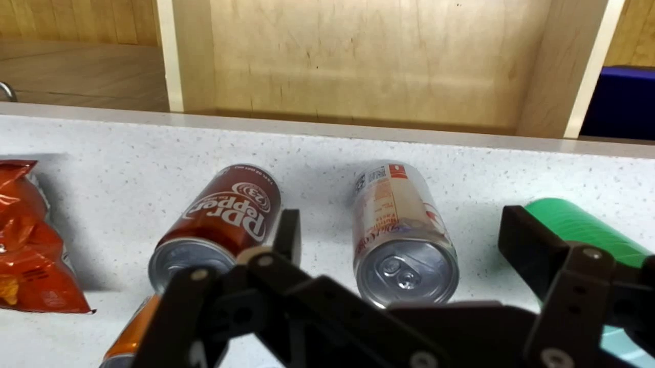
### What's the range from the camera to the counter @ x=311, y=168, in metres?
Roughly 0.289 m.

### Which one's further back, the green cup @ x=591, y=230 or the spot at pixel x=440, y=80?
The spot at pixel x=440, y=80 lies farther out.

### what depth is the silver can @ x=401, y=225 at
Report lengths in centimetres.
About 20.6 cm.

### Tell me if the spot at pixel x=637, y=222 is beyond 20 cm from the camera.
Yes

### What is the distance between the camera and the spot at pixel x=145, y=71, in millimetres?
Looks like 628 mm.

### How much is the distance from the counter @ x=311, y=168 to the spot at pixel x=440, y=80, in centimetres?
Looks like 20.3 cm.

